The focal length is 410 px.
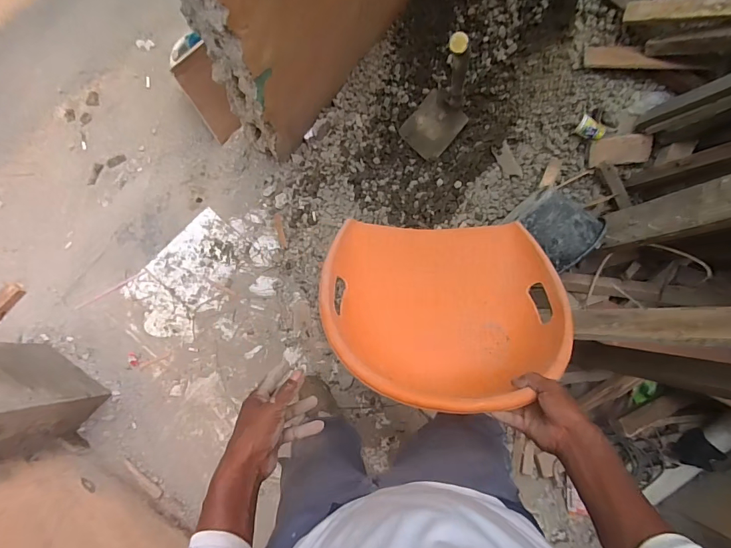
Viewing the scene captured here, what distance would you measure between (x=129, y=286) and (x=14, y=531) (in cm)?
71.6

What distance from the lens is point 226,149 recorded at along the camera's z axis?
1485 mm

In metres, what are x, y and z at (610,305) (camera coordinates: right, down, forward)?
(0.821, 0.105, 1.323)

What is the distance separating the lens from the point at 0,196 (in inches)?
57.66

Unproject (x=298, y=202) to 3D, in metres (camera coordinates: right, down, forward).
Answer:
(-0.222, -0.238, 1.409)

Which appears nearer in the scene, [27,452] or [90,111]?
[27,452]

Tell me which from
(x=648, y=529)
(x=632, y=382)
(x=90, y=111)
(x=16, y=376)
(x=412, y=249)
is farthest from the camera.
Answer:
(x=90, y=111)

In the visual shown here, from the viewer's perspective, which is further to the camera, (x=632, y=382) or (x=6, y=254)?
(x=6, y=254)

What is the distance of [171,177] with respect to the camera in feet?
4.816

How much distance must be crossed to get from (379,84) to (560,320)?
1.045 m

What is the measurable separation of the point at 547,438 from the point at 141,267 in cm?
132.6

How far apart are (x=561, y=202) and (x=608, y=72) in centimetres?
49.0

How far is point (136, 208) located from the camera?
4.699 ft

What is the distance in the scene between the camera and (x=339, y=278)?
0.740 metres

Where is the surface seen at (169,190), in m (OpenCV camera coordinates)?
(-0.658, -0.280, 1.430)

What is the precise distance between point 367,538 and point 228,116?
1.391m

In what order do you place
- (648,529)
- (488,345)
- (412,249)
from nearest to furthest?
1. (648,529)
2. (488,345)
3. (412,249)

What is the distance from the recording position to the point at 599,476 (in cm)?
45.6

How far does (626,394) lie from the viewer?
1.243 metres

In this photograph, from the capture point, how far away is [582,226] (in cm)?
109.6

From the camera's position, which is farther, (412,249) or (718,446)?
(718,446)

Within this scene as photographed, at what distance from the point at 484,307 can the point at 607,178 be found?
82.2cm

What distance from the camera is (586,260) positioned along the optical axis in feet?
4.280
